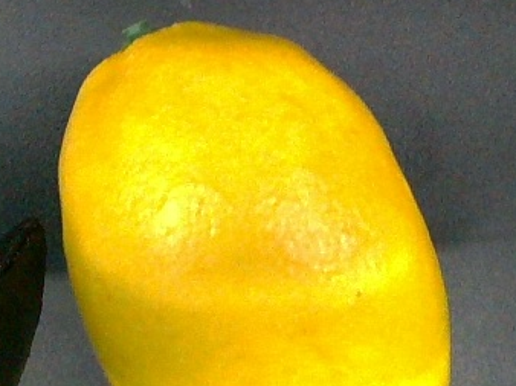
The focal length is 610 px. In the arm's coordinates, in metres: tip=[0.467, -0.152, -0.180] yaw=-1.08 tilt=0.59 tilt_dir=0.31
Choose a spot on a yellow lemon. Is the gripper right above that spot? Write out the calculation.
Yellow lemon: at (255, 272)
Where the gripper would land: (292, 244)
Offset right in the picture ~ -0.009 m
Offset up in the picture ~ 0.000 m
Picture right, in the arm's axes = (cos(yaw), sin(yaw)) = (cos(-1.08), sin(-1.08)) = (0.471, -0.882)
Picture up, in the arm's axes = (-sin(yaw), cos(yaw)) = (0.882, 0.471)
Move = offset right * picture right + offset up * picture up = -0.009 * (0.471, -0.882) + 0.000 * (0.882, 0.471) = (-0.004, 0.008) m
Goal = tip + move = (0.467, -0.152) + (-0.004, 0.008) = (0.463, -0.144) m
Length of the move = sqrt((-0.004)**2 + 0.008**2) = 0.009 m
Lined up (within 0.02 m)? 0.009 < 0.02, so yes
